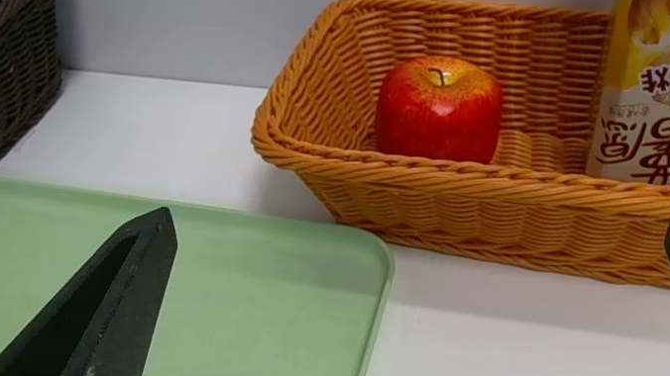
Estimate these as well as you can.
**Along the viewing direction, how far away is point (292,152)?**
The photo places point (292,152) at a depth of 34 cm.

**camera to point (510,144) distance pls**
Relative to the camera, point (510,144) sits at a depth of 46 cm.

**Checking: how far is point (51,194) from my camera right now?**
Measured from the camera, point (51,194) is 46 cm away.

